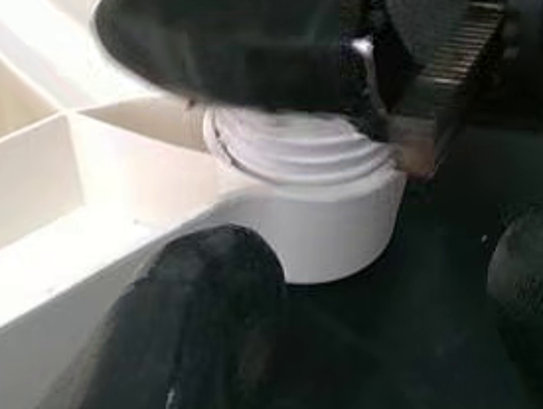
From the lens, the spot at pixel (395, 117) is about 141 mm away.
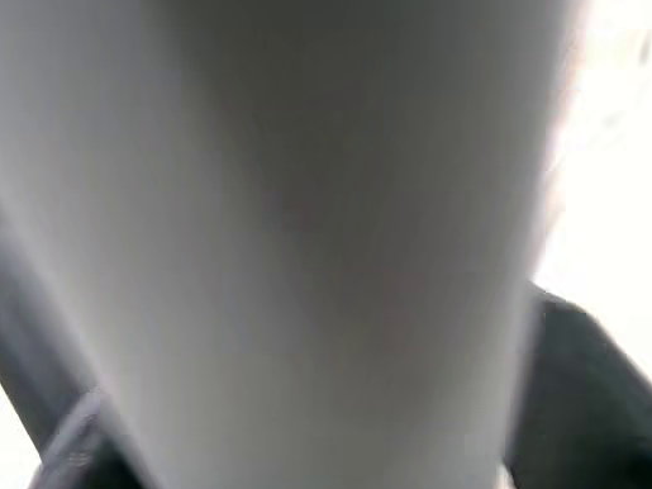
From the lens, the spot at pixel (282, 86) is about 39 mm away.
